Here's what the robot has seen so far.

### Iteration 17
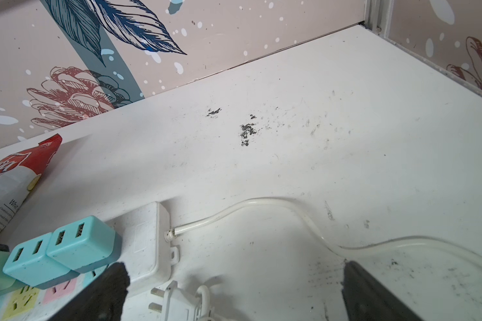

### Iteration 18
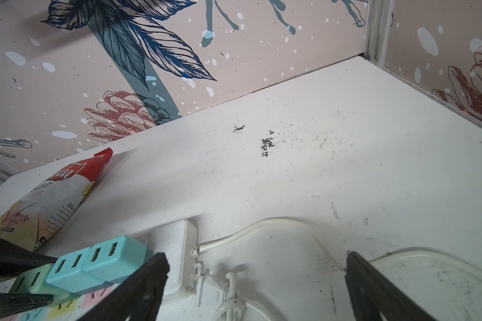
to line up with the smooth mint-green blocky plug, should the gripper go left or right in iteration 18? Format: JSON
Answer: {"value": "left"}
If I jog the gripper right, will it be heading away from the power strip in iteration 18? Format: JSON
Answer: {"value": true}
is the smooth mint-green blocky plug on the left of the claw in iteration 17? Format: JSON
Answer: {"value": true}
